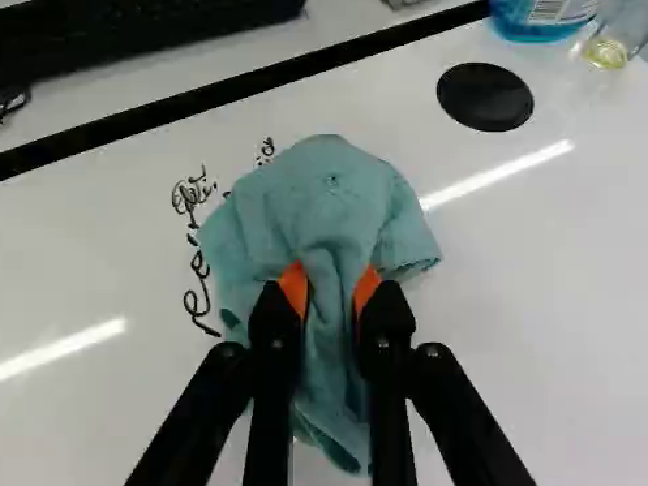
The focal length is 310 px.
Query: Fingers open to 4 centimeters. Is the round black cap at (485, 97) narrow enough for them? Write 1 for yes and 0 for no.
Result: 0
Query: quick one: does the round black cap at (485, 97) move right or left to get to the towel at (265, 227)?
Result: left
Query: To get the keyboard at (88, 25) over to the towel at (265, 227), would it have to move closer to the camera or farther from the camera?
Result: closer
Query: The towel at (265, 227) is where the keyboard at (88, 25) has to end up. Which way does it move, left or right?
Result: right
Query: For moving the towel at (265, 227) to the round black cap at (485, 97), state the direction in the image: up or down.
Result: up
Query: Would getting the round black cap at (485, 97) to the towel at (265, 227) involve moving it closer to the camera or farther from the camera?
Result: closer
